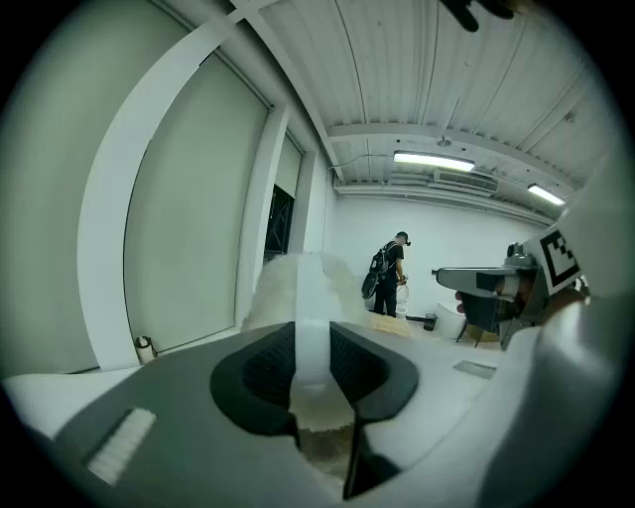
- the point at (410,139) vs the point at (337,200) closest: point at (410,139)
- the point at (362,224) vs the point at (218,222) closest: point at (218,222)
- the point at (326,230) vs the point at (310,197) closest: point at (310,197)
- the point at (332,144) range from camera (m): 1.99
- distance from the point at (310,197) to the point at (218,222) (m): 1.25
